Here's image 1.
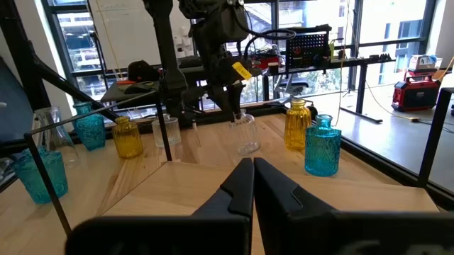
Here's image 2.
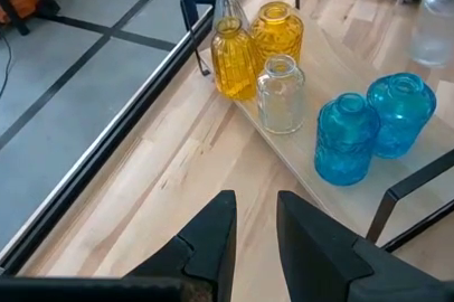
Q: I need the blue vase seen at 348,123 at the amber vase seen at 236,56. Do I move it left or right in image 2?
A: left
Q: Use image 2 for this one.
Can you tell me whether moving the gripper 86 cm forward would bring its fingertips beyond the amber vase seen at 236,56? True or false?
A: true
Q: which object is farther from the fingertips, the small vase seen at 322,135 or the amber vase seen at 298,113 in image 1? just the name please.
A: the amber vase
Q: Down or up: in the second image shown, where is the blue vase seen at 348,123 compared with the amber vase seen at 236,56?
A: down
